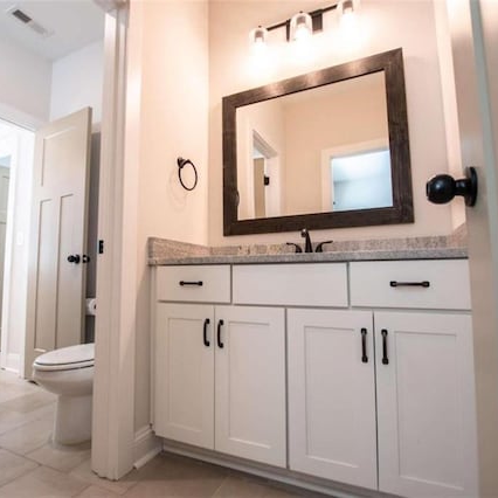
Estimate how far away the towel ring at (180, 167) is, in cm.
187.2
